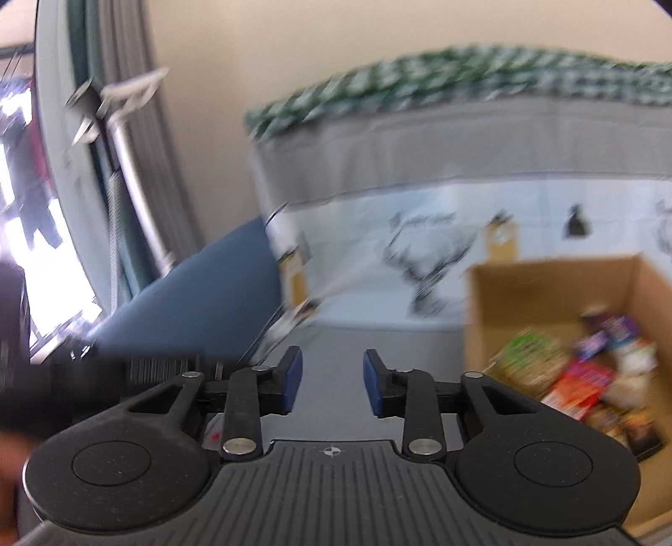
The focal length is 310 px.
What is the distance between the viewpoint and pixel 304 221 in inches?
26.53

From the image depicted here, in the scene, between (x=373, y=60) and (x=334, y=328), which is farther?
(x=373, y=60)

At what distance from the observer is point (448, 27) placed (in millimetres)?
557

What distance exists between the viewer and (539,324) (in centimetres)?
37.9

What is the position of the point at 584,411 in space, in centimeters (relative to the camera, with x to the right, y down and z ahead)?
(25.7, 13.3, 22.3)

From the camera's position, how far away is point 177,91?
84.0 centimetres

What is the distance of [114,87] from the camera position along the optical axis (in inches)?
19.25

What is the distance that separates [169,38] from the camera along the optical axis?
744 millimetres

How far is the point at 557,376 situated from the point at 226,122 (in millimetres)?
1013

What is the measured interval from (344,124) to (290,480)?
66.4cm

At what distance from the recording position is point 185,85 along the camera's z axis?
82.5 centimetres

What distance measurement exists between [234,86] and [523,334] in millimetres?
963

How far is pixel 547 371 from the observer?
280 mm

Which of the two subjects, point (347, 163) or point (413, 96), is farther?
point (347, 163)

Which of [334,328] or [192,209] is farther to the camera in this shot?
[192,209]

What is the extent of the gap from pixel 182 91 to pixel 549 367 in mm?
1195

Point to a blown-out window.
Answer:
(25, 209)

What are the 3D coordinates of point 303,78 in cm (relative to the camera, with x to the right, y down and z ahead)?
(-7.9, -55.5, 73.0)
